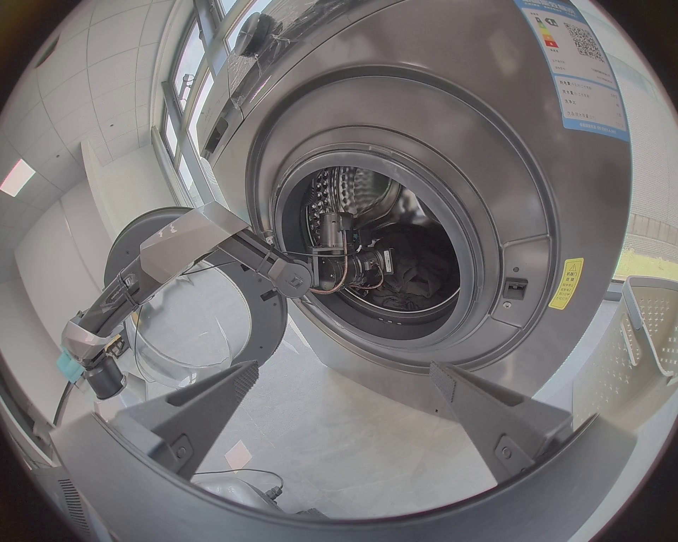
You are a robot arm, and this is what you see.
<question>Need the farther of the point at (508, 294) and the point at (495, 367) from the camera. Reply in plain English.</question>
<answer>For the point at (508, 294) versus the point at (495, 367), the deeper object is the point at (495, 367).</answer>
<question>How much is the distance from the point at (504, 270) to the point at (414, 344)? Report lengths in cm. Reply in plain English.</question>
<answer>distance from the point at (504, 270) to the point at (414, 344) is roughly 18.1cm</answer>
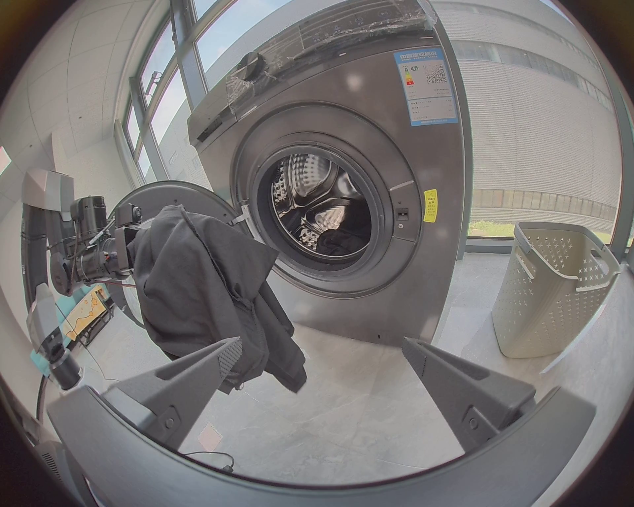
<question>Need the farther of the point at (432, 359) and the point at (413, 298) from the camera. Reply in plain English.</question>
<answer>For the point at (432, 359) versus the point at (413, 298), the deeper object is the point at (413, 298).</answer>
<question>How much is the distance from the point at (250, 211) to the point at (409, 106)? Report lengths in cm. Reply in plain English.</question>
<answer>distance from the point at (250, 211) to the point at (409, 106) is roughly 40.5cm</answer>
